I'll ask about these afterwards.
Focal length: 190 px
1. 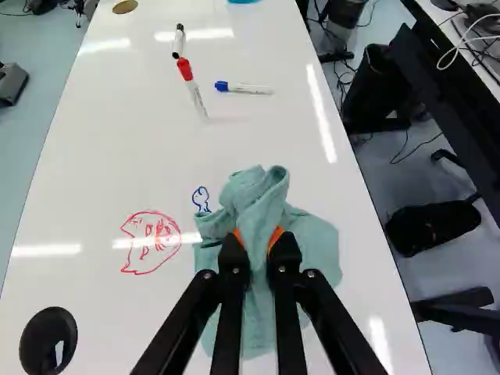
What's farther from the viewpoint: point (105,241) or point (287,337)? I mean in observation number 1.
Point (105,241).
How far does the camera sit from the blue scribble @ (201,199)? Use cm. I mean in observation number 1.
31.5 cm.
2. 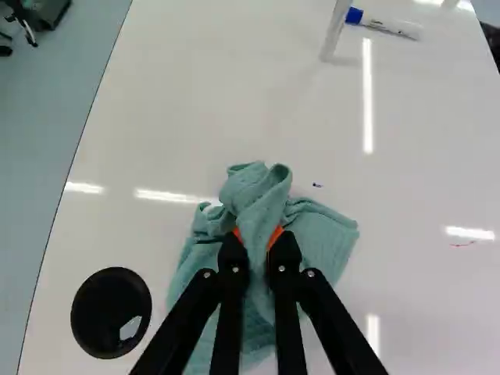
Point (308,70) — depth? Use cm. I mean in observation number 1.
42.7 cm.
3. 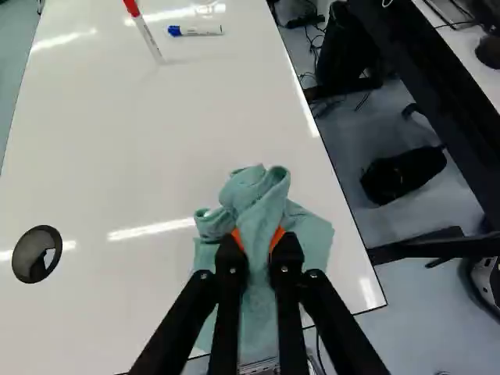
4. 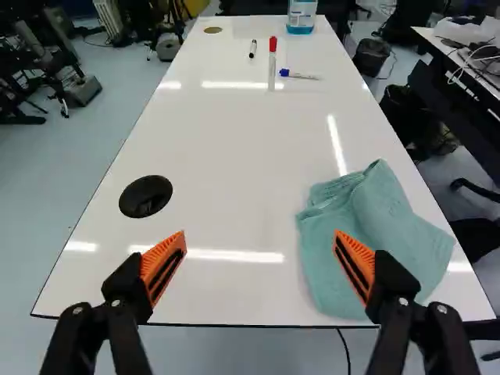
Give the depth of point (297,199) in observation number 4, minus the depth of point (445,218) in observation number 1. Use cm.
-52.6 cm.
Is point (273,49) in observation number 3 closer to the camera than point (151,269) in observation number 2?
No.
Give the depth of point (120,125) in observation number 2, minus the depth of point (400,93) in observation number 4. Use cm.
-94.2 cm.
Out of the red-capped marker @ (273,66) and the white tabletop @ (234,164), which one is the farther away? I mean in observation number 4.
The red-capped marker.
